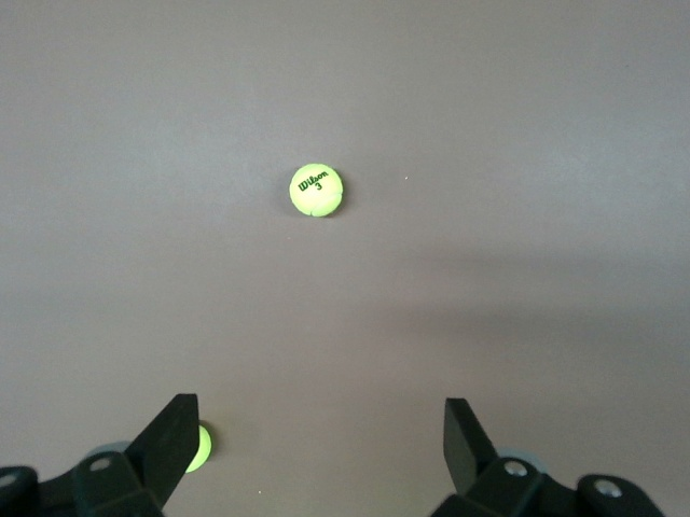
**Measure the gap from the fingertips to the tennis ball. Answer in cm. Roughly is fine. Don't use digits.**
thirty-nine centimetres

